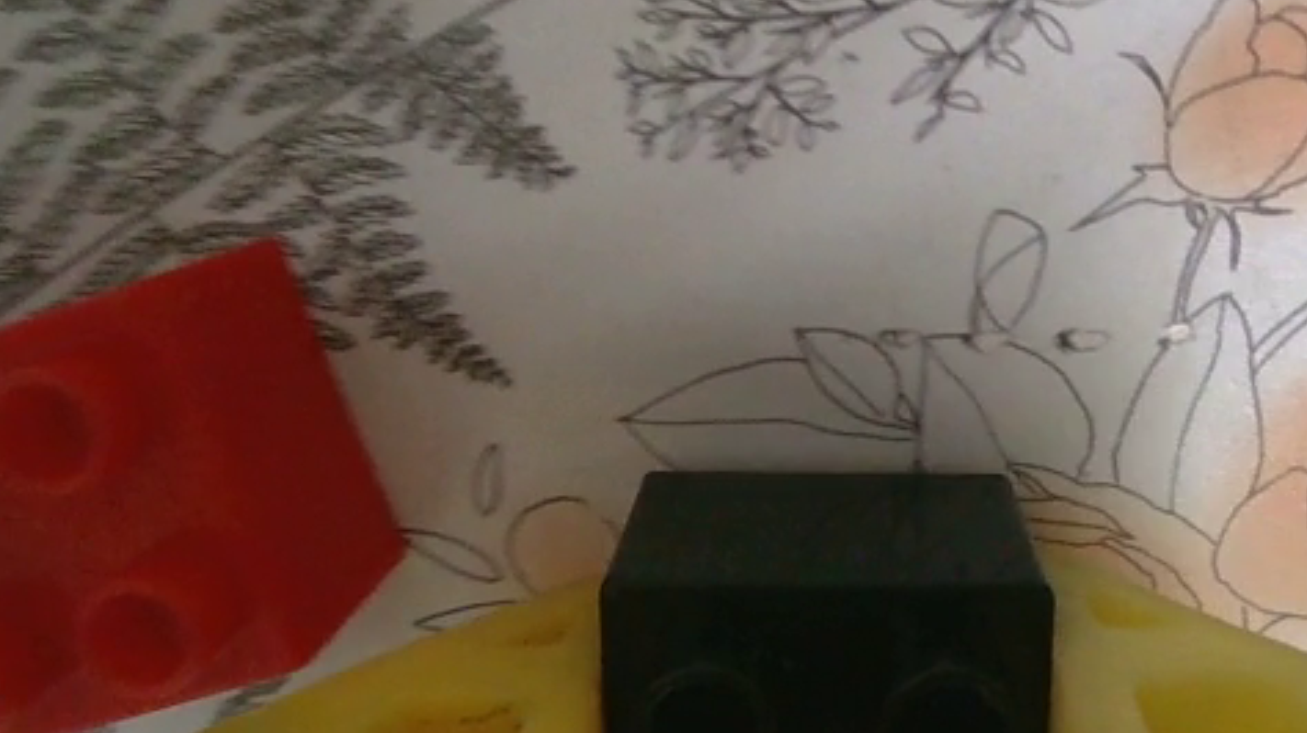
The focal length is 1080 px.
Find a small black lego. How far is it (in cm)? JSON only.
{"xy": [828, 632], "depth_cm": 7.5}
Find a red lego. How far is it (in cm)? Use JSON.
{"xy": [111, 494], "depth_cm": 7.7}
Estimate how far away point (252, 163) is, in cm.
9.3
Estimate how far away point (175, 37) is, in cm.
9.1
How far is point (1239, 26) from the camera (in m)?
0.086
